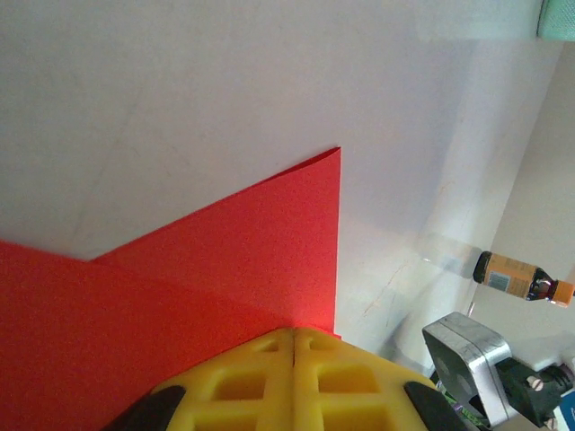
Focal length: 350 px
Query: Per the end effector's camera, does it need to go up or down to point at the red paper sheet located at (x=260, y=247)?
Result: up
